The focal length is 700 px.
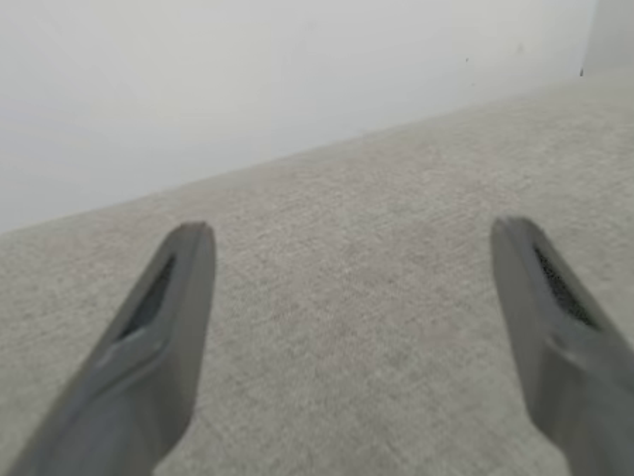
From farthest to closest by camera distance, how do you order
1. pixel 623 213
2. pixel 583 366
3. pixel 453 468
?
pixel 623 213 > pixel 453 468 > pixel 583 366

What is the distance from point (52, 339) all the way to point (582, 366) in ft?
0.497

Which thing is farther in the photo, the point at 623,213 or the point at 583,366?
the point at 623,213

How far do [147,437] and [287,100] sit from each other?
37.5cm

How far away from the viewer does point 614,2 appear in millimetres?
607

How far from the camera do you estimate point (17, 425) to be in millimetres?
168

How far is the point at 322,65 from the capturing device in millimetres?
443

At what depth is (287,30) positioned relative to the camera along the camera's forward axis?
0.414 m

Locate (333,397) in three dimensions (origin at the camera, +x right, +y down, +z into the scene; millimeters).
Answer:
(4, 37, 171)

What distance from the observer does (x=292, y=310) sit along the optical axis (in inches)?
7.83

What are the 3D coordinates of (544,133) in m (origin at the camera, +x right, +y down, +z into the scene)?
(0.100, -0.046, 0.299)

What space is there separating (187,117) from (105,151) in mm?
50

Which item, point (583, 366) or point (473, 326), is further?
point (473, 326)

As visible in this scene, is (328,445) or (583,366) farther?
(328,445)

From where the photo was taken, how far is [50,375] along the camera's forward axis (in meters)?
0.182

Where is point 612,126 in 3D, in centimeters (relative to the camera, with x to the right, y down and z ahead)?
(13.5, -5.1, 30.7)

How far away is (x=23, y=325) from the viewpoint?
0.199m

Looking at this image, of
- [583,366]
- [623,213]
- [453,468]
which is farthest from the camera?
[623,213]

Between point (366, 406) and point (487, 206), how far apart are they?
101mm

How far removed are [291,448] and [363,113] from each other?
354 millimetres

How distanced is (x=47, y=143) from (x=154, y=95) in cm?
6.1

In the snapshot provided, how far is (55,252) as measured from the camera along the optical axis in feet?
0.753

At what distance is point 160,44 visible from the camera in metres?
0.370
